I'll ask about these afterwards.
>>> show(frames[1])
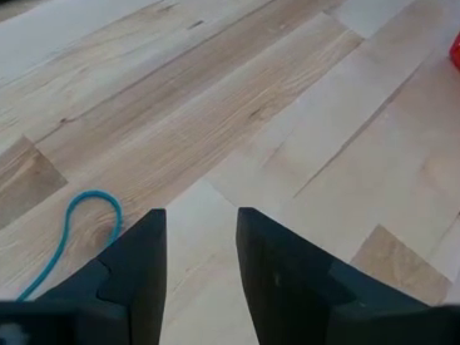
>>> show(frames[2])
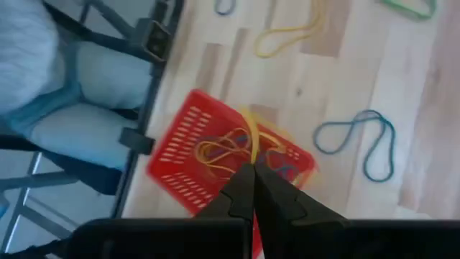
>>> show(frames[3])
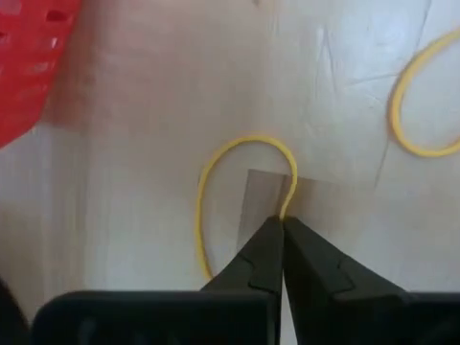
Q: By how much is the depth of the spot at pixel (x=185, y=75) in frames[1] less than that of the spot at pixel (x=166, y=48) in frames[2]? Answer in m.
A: 0.067 meters.
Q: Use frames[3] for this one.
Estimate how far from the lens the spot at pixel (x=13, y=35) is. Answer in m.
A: 0.078 meters.
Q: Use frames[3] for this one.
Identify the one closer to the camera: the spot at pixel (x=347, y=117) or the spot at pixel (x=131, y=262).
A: The spot at pixel (x=347, y=117).
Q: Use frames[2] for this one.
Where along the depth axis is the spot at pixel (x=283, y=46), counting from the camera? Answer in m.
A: 0.297 meters.
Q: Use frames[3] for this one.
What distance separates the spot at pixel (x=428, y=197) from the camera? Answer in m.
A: 0.107 meters.
